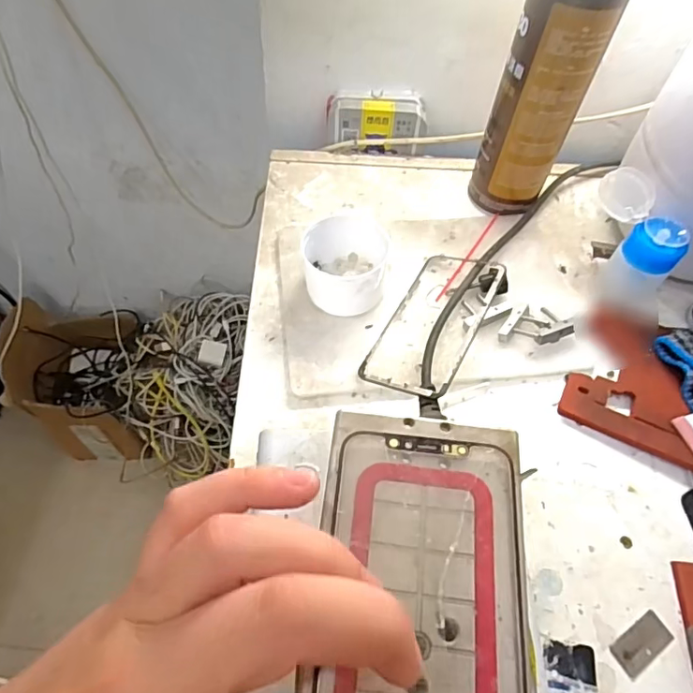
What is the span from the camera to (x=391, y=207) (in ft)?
1.61

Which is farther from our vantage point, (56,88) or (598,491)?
(56,88)

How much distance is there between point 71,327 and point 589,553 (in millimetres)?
1059

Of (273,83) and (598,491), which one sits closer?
(598,491)

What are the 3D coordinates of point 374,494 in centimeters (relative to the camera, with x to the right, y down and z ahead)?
(1.0, 5.6, 19.8)

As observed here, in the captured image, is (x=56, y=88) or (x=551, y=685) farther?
(x=56, y=88)

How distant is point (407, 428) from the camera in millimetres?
213

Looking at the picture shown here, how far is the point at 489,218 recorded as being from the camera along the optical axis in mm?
478

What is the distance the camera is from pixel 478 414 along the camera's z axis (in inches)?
15.17

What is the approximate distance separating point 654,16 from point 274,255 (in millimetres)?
362

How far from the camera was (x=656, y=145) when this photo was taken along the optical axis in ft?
1.34

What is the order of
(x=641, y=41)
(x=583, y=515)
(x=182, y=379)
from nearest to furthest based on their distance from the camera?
(x=583, y=515) < (x=641, y=41) < (x=182, y=379)

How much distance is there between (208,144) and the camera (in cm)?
72.5

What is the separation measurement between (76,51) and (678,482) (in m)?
0.79

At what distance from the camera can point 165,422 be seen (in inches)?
36.72

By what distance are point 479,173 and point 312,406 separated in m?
0.26

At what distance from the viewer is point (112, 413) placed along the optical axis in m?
0.93

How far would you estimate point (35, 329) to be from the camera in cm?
103.9

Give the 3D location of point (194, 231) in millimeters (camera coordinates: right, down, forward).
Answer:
(-252, -190, 868)

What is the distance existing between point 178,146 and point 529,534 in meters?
0.66

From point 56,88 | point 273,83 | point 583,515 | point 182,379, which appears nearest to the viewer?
point 583,515

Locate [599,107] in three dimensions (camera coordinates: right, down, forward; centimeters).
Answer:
(23.8, -22.5, 49.3)

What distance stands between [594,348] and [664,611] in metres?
0.19
